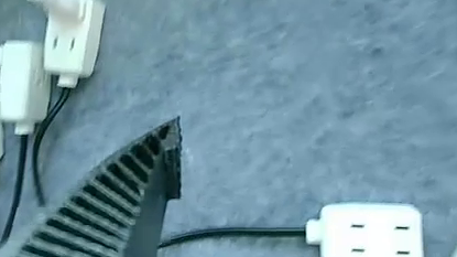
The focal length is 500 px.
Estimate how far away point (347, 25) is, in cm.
28.5
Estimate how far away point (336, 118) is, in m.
0.281
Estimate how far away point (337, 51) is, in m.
0.285
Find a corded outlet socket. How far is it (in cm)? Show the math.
Location: (365, 235)
Endpoints: (305, 237), (422, 237)
Apparent size = 422 − 305 = 117 px
Real size ≈ 5.7 cm
Depth = focal length × real size ÷ apparent size = 500 × 5.7 ÷ 117 = 24.4 cm
